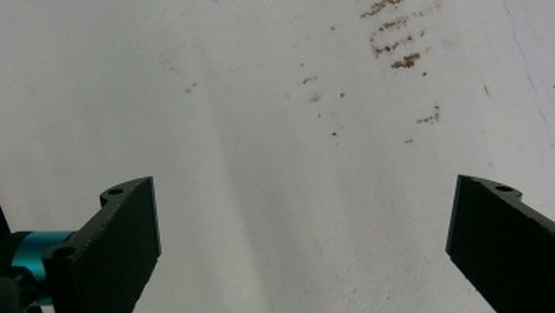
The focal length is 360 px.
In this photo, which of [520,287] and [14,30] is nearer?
[520,287]

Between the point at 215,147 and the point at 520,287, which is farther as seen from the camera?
the point at 215,147

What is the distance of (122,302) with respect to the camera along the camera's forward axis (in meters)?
0.08

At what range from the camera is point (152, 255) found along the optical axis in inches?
3.89

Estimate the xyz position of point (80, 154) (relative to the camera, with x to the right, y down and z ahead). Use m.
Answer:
(-0.109, -0.001, 0.196)

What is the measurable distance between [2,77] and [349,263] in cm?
21.8

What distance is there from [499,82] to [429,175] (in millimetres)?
65

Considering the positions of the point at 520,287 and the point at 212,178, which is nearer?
the point at 520,287

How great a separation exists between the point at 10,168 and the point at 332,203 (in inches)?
7.05

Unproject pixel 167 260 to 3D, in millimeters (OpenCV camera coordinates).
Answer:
(-61, 58, 196)

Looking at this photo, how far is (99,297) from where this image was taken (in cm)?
6.7

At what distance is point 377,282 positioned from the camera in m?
0.20

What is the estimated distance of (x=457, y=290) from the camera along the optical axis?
0.670ft

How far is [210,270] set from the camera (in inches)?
7.77

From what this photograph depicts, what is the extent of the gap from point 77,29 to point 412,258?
225 mm

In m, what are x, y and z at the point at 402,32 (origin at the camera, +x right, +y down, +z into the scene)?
(0.069, -0.069, 0.206)

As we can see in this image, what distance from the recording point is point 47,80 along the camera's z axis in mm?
196

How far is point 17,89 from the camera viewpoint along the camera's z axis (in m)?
0.20

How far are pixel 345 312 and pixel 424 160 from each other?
9.6 centimetres

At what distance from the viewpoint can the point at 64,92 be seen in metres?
0.20

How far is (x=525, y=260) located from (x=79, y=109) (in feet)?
0.68
